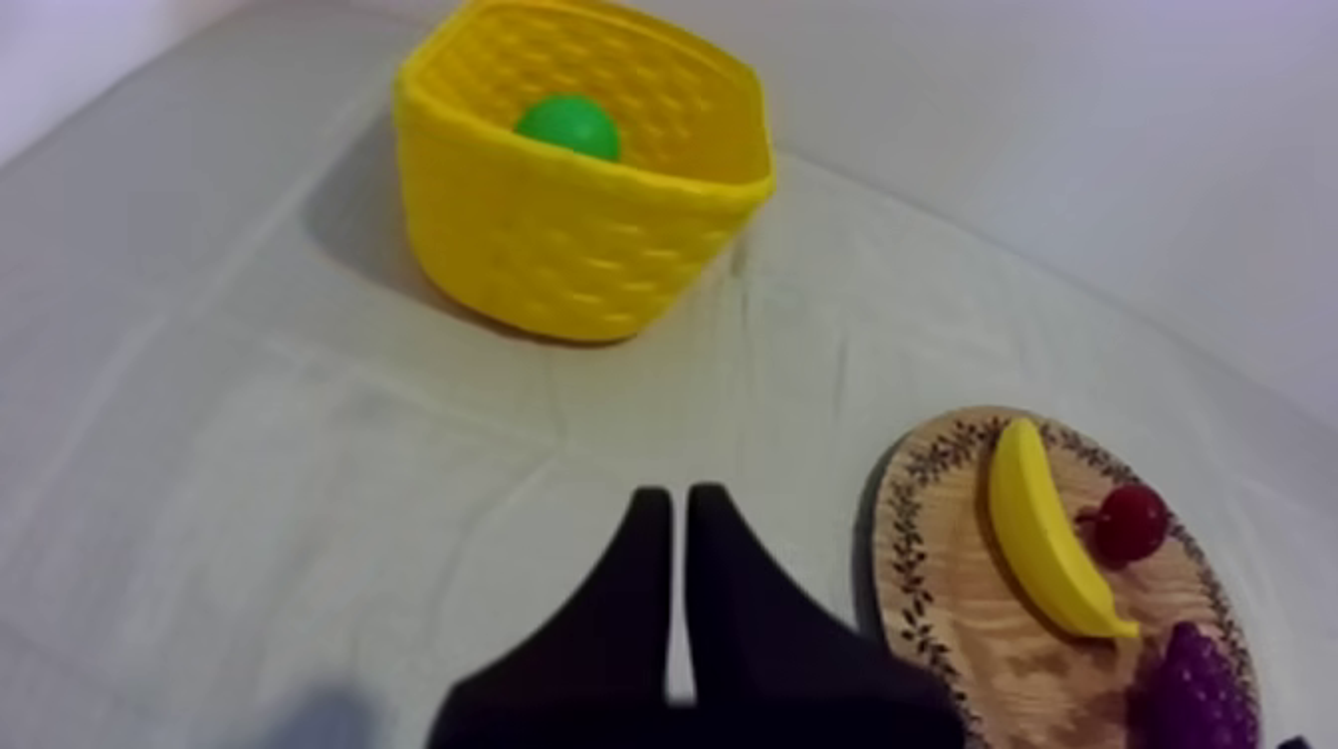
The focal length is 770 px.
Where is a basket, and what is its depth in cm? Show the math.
Location: (560, 249)
Opposite edges: (399, 172), (775, 172)
Apparent size = 775 - 399 = 376 px
True size: about 18.9 cm
Distance = focal length * true size / apparent size = 770 * 18.9 / 376 = 38.7 cm
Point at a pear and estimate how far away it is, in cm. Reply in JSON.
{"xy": [572, 124], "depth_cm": 45.3}
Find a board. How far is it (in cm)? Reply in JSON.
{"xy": [944, 584], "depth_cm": 37.8}
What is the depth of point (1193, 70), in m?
0.57
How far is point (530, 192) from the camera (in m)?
0.33
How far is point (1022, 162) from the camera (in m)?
0.66
